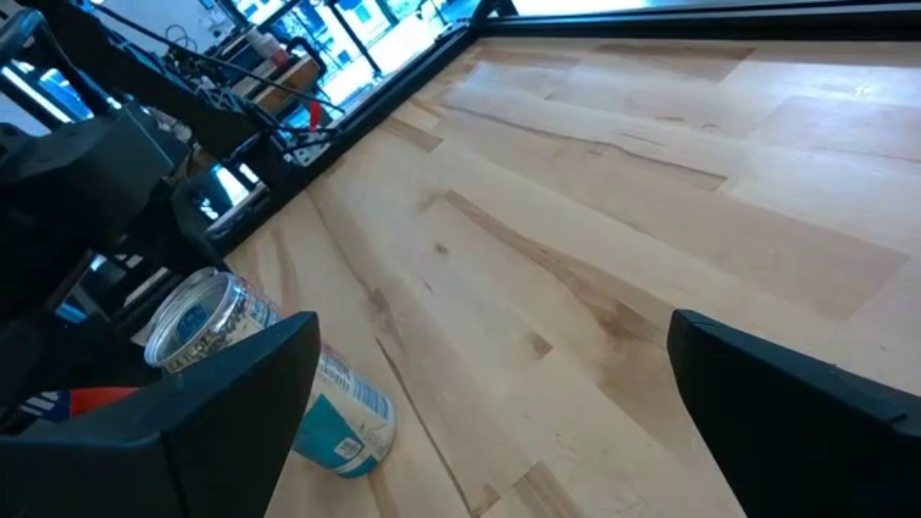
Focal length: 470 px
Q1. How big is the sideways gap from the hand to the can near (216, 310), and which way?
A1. left 4.7 inches

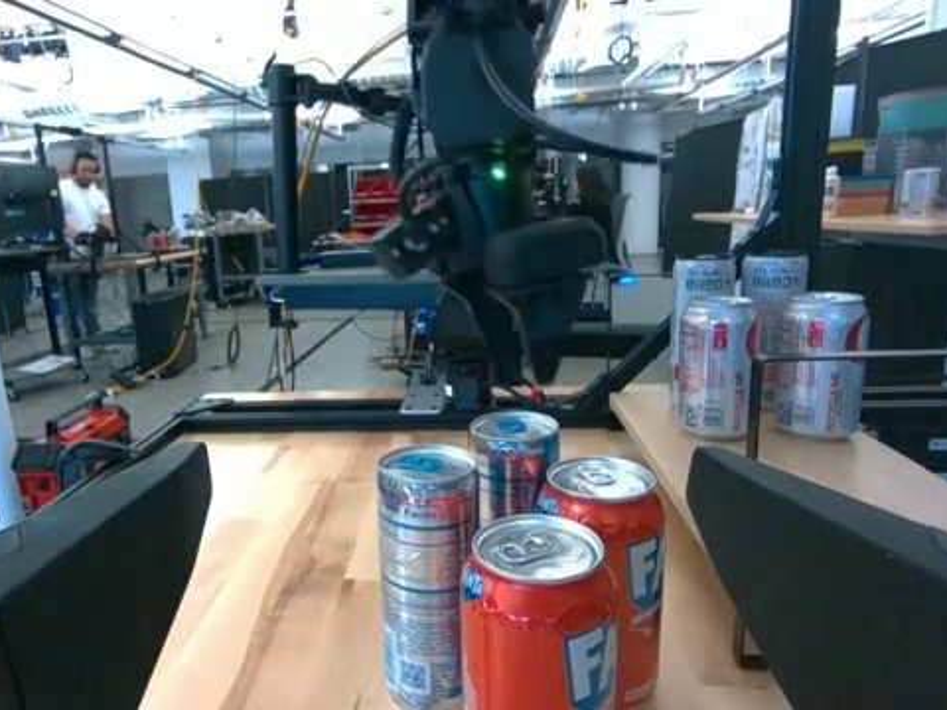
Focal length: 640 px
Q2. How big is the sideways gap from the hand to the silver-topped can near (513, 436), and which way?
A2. right 2.2 inches

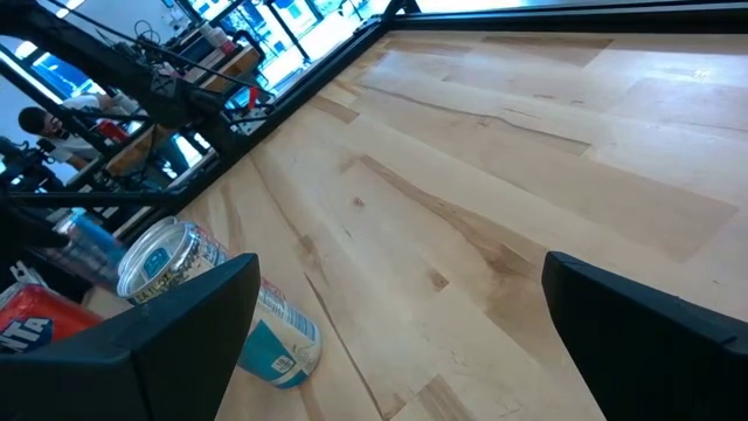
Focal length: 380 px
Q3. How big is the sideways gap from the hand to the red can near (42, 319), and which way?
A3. left 13.2 inches

